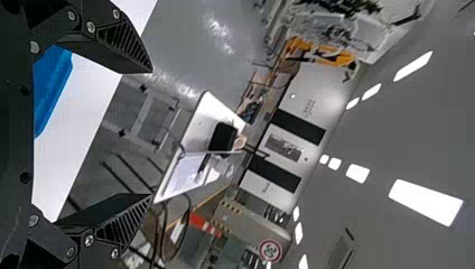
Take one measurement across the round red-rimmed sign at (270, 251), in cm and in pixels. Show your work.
Physical size: about 40.5 cm
Edge pixels: (260, 251), (281, 251)
Apparent size = 281 - 260 = 21 px
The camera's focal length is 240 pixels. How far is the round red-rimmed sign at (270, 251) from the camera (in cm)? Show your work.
Distance = focal length * physical size / apparent size = 240 * 40.5 / 21 = 462.9 cm
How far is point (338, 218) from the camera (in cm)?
478.1
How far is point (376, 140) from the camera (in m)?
4.885
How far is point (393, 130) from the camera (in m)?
4.323
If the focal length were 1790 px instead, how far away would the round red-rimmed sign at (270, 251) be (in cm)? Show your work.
Distance = focal length * physical size / apparent size = 1790 * 40.5 / 21 = 3452.1 cm
